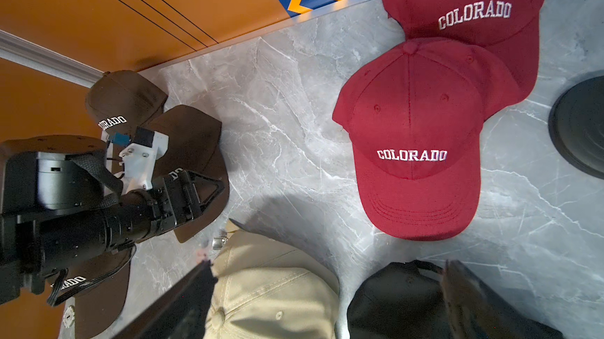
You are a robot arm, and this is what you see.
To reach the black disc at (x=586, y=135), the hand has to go right.
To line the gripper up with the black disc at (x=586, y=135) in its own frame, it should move 28.8cm to the right and 2.6cm down.
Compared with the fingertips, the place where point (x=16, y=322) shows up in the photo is lower.
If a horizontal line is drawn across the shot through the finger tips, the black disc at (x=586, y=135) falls above it.
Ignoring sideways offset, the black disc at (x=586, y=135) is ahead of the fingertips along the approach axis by 17.9cm.
